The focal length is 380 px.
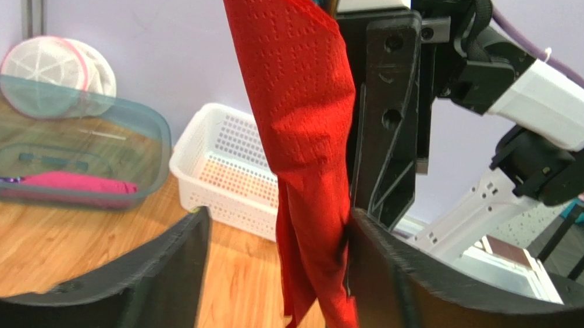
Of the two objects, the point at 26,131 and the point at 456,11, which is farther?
the point at 26,131

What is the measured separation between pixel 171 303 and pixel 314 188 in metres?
0.06

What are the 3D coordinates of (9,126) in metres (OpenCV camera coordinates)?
(-0.506, -0.067, 0.654)

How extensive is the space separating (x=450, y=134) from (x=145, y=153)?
631 mm

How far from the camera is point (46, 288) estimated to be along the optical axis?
1.589 feet

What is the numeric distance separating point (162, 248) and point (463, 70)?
0.24 metres

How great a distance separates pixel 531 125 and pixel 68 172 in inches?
26.42

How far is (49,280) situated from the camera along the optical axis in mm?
493

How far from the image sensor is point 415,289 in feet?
0.25

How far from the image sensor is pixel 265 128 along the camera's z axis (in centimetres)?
11.6

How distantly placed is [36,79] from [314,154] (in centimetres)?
76.2

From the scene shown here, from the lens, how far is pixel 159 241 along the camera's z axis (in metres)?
0.10

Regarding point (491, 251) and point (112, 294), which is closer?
point (112, 294)

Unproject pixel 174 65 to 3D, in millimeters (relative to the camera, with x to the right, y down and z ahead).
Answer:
(-238, -200, 759)

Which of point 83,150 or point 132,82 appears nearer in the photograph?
point 83,150

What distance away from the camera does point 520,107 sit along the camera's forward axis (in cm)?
34.4

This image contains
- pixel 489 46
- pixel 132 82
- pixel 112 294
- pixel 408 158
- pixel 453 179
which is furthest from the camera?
pixel 453 179

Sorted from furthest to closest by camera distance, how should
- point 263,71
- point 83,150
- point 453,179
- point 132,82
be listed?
point 453,179 > point 132,82 > point 83,150 > point 263,71

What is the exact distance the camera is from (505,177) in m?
0.48

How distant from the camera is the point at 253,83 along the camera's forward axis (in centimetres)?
10.9

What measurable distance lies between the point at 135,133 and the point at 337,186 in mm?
735

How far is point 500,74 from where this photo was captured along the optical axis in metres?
0.28

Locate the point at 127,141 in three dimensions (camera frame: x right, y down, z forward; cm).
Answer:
(-33.2, -4.5, 74.7)
